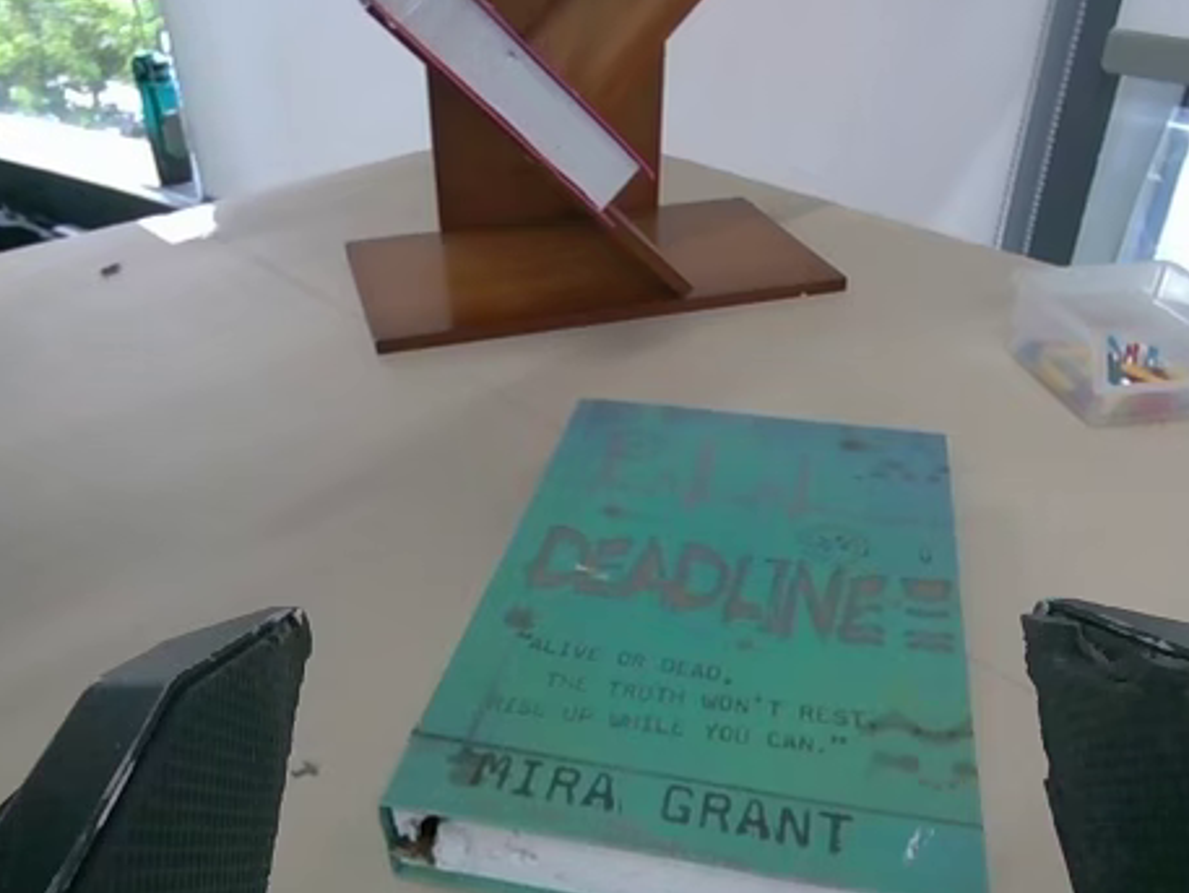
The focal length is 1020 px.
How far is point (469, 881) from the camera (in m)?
0.284
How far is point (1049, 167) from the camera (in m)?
0.787
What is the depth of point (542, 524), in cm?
37.2
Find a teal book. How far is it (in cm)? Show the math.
Pixel: (698, 722)
Endpoints: (470, 624), (972, 712)
Size in pixels = sqrt((972 - 470)^2 + (712 - 624)^2) = 510 px
True size ≈ 15.4 cm
Depth = focal length * true size / size in pixels = 1020 * 15.4 / 510 = 30.8 cm
